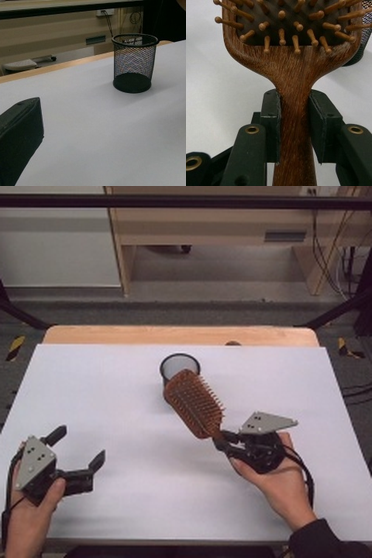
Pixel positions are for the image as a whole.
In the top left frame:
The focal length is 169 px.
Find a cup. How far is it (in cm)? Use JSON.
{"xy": [133, 63], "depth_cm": 30.7}
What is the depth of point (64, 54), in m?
2.269
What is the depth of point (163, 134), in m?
0.241
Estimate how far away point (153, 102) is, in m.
0.308
